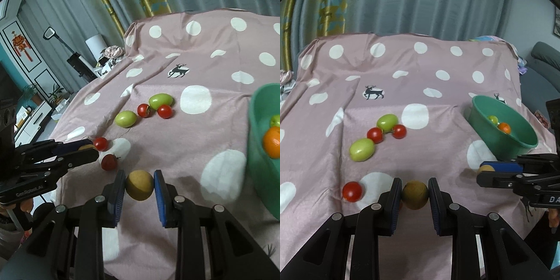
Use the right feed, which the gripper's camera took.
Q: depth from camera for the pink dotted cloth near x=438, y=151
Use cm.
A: 25.7
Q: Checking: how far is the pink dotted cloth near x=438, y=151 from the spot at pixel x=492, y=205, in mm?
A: 144
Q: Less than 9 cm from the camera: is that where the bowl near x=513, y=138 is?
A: no
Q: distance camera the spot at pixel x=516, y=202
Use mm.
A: 157
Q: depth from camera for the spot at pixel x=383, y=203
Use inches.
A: 3.3
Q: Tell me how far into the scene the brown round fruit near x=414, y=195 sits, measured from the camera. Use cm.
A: 10.2
